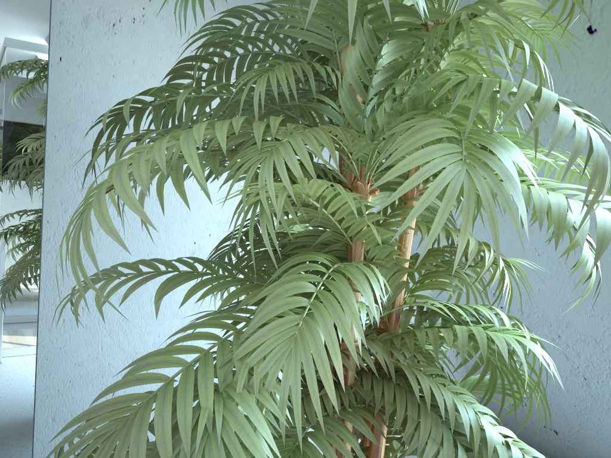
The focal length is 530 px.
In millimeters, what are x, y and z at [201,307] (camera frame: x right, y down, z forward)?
(-372, 280, 1889)

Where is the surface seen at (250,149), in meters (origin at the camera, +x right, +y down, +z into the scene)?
(-0.07, -0.10, 0.64)

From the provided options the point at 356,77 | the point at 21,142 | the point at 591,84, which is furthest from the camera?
the point at 21,142

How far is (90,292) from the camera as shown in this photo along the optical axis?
168cm

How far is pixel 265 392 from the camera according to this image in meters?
0.60

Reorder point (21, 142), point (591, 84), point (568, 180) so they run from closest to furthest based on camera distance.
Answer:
point (568, 180) → point (591, 84) → point (21, 142)

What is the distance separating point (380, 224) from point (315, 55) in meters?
0.43

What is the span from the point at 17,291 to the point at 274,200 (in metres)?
1.31

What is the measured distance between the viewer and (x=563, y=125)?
0.46m

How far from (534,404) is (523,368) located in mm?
237

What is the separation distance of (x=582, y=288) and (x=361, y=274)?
4.50 ft

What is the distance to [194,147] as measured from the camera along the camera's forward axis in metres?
0.59

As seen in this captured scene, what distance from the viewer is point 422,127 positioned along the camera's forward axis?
548mm

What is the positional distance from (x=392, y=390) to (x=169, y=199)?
3.96 ft

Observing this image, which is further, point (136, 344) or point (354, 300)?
point (136, 344)

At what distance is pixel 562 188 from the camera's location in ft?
5.23

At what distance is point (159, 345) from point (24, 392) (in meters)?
0.42

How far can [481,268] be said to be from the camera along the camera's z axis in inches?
40.2

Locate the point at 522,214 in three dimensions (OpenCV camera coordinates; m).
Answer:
(0.20, -0.01, 0.49)

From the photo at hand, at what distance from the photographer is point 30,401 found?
64.0 inches

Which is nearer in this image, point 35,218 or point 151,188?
point 35,218

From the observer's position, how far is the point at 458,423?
77 cm

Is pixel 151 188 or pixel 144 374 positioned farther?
pixel 151 188
